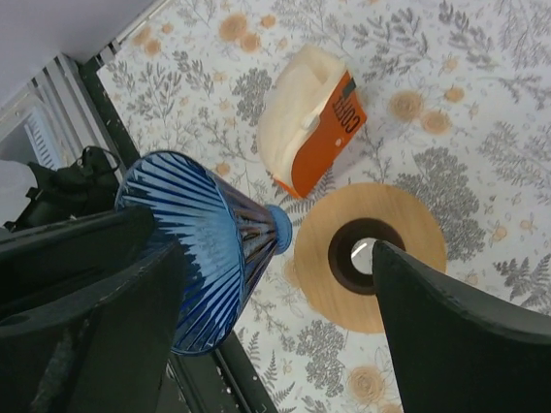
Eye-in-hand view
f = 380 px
Q: Depth of the spot at (27,168) from the viewer, in inches?
A: 16.9 inches
Q: how far away is the spot at (271,175) from the spot at (265,187)
Give it in inches.
A: 0.7 inches
Q: Give me the depth of the spot at (338,52). Give it in inches.
A: 19.4 inches
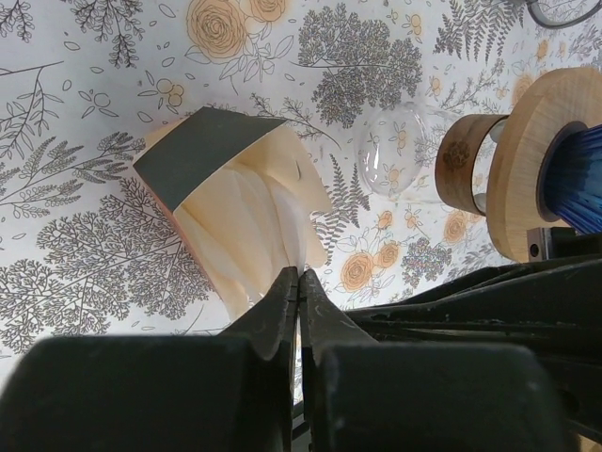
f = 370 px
Q: Depth of the spot at (572,83) from the viewer, in inches?
A: 7.9 inches
Q: how far away is the spot at (572,83) from the spot at (348,99)
Give it in inches.
A: 5.9 inches
Q: Give me the depth of the spot at (91,325). Give it in inches.
A: 9.5 inches
